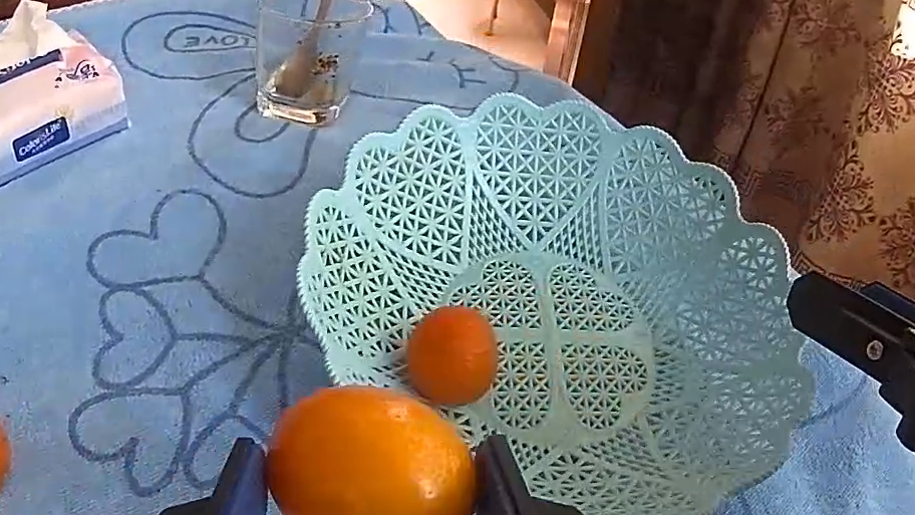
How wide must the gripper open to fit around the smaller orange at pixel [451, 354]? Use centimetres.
3.6
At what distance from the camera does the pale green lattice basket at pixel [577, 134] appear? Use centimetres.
29.9
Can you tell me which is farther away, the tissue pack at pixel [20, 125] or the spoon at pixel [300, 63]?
spoon
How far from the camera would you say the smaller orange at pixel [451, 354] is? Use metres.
0.227
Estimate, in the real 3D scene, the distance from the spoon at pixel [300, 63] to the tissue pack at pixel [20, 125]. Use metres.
0.173
